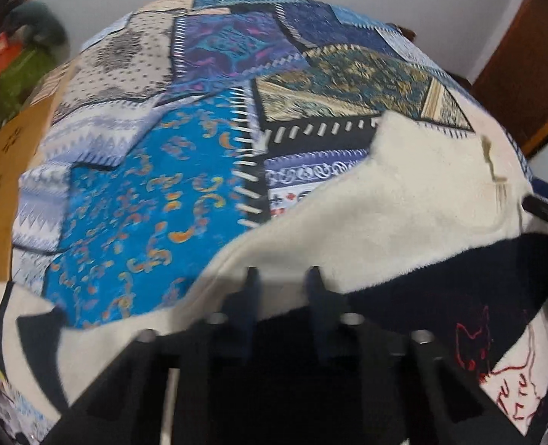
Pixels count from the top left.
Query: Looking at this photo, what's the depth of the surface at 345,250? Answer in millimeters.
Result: About 110 millimeters.
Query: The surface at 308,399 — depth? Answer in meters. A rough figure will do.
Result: About 0.08 meters.
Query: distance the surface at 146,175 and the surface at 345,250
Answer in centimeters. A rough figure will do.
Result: About 16 centimeters.
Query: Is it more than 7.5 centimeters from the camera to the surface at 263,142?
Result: Yes.
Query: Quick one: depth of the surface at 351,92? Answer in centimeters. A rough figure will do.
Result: About 18 centimeters.
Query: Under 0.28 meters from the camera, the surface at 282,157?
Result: Yes.
